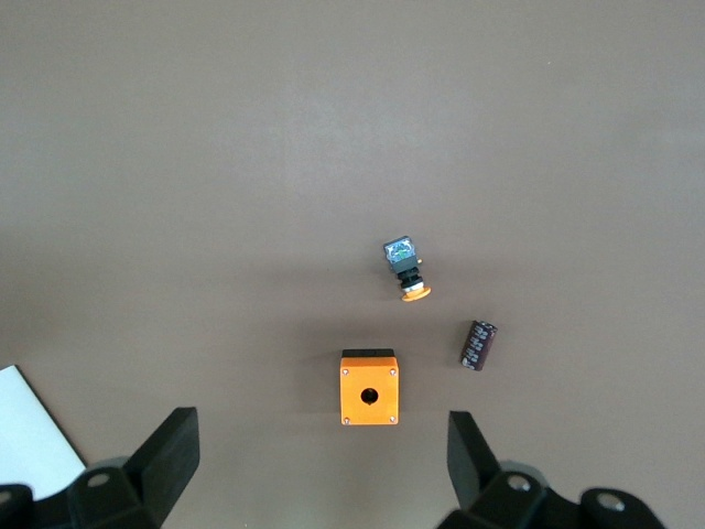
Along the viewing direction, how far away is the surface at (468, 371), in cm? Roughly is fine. Close to 59 cm.
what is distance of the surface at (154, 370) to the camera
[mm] 589 mm or so.
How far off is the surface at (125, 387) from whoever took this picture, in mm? It's about 593 mm away.
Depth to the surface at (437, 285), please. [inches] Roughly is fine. About 22 in from the camera.
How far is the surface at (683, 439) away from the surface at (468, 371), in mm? roughly 329 mm
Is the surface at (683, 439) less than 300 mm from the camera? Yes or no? No.
